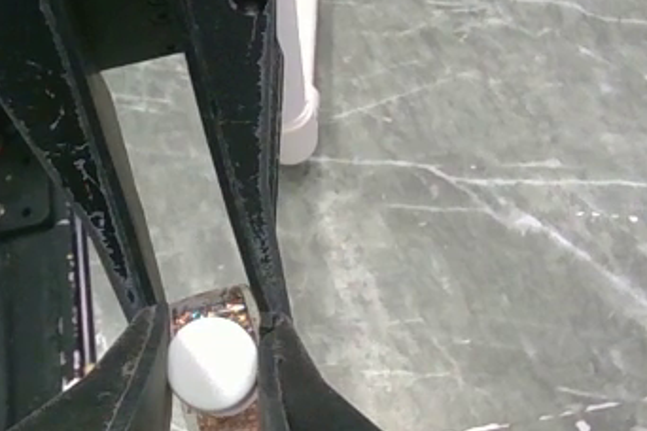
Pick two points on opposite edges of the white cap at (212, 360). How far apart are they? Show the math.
Actual size ≈ 1.6 cm
Endpoints: (212, 316), (212, 413)
Size in pixels = 413 - 316 = 97 px
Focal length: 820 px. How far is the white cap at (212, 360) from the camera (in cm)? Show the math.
Distance from the camera = focal length × actual size / size in pixels = 820 × 1.6 / 97 = 13.5 cm
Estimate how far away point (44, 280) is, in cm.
50.9
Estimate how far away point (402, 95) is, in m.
0.534
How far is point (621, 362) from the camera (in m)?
0.437
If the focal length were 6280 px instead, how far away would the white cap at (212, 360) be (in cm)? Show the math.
Distance from the camera = focal length × actual size / size in pixels = 6280 × 1.6 / 97 = 103.6 cm
